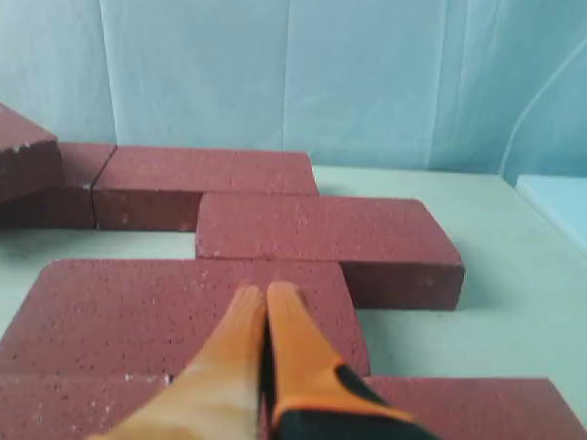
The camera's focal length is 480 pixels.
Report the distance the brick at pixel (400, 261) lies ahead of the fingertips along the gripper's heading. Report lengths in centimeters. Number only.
26.6
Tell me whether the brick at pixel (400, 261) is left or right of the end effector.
right
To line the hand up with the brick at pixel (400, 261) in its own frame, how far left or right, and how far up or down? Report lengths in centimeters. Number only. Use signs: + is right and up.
[11.4, -13.0]
